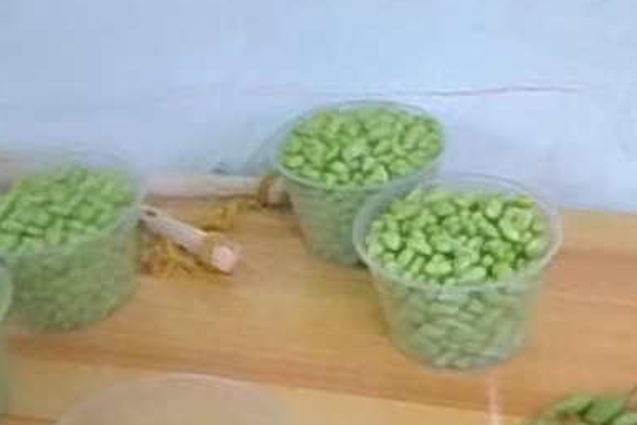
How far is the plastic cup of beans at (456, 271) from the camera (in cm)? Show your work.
Opposite edges: (351, 237), (562, 237)
Real span: about 12.0 cm
Span in the image = 562 - 351 = 211 px
Focal length: about 1070 px
Distance = focal length * real span / span in the image = 1070 * 12.0 / 211 = 60.9 cm
